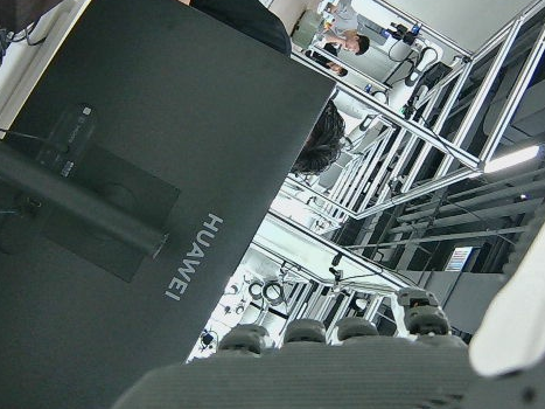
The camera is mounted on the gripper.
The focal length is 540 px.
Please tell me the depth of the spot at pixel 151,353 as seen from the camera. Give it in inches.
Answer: 24.6 in
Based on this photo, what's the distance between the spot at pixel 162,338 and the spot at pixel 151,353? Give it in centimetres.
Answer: 2.1 cm
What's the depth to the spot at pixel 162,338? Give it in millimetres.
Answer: 625 mm
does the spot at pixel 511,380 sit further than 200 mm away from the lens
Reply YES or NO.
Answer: NO
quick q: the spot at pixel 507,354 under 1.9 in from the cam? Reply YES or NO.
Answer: NO
